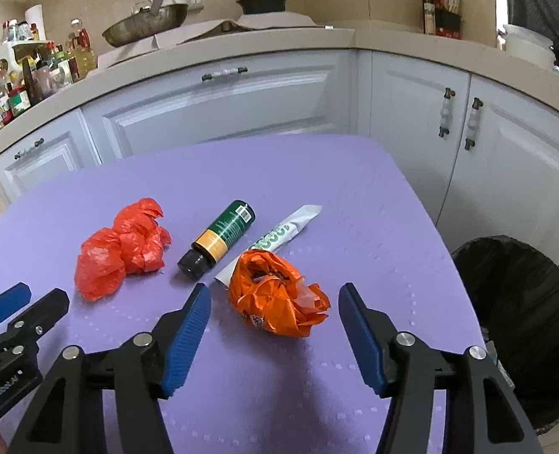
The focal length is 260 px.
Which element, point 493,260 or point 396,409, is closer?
point 396,409

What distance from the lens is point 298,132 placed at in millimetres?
756

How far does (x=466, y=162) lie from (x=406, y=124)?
204mm

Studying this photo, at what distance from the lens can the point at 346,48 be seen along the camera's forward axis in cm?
62.0

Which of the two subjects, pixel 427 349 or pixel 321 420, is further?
pixel 321 420

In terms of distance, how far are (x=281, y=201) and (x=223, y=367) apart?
155 mm

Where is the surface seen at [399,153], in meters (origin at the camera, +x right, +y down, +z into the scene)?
(0.339, -0.207, 0.659)

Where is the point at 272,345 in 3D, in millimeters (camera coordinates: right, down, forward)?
(-4, 67, 138)

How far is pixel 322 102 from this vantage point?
717 millimetres

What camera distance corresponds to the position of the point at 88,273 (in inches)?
5.59

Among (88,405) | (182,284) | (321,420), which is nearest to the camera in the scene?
(88,405)

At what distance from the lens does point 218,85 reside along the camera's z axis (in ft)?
1.923

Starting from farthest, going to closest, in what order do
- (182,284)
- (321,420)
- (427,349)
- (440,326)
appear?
(182,284)
(440,326)
(321,420)
(427,349)

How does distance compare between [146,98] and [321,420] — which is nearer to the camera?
[321,420]

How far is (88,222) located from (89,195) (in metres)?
0.079

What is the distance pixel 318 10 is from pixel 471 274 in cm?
115.2

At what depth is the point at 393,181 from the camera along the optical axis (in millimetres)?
258

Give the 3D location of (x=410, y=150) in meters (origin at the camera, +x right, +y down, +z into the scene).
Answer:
(0.350, -0.203, 0.613)

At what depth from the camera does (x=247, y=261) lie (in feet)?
0.457

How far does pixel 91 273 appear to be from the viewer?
143mm

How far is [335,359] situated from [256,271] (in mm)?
66

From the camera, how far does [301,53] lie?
599 millimetres

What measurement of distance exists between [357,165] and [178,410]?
0.939ft
